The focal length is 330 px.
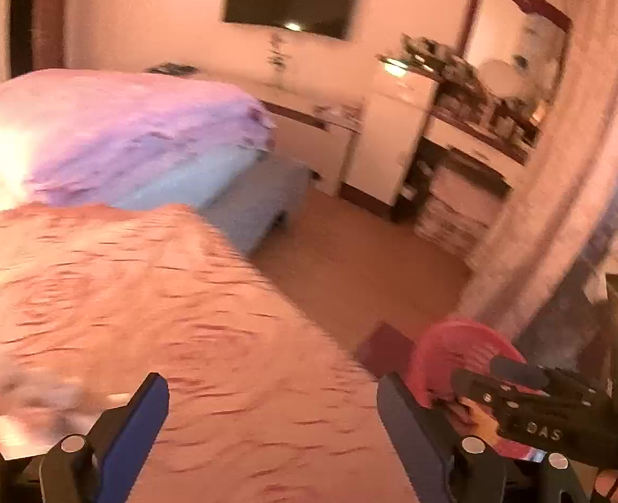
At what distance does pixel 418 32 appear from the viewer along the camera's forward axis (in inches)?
57.37

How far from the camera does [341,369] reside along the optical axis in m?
0.247

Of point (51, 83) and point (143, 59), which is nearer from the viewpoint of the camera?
point (51, 83)

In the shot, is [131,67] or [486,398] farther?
[131,67]

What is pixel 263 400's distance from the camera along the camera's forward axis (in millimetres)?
212

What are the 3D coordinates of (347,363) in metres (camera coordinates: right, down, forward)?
(0.032, 0.088, 0.253)

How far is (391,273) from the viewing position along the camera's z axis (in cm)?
136.0

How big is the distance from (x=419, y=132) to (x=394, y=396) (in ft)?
4.900

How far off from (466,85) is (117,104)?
5.026ft

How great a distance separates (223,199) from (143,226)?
68.9cm

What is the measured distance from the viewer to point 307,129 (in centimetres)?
162.6

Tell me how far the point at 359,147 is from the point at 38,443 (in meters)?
1.634

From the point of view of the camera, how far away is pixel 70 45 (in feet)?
8.952

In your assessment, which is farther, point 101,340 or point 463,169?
point 463,169

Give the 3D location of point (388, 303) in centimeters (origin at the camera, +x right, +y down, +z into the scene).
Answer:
(30.4, 19.0, 121.6)

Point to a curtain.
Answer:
[566,179]

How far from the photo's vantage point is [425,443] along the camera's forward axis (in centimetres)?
7.2

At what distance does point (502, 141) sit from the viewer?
4.208 feet
